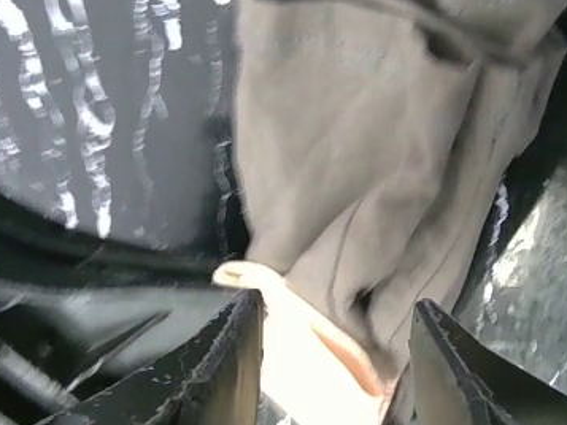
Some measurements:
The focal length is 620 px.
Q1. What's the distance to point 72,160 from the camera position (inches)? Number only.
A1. 13.2

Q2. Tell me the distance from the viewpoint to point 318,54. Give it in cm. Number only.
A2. 17.4

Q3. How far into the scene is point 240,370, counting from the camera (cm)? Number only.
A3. 11.7

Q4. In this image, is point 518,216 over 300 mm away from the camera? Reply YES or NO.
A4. NO

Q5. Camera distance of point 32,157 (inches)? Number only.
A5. 14.4

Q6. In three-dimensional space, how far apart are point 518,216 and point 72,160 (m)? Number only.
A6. 0.241

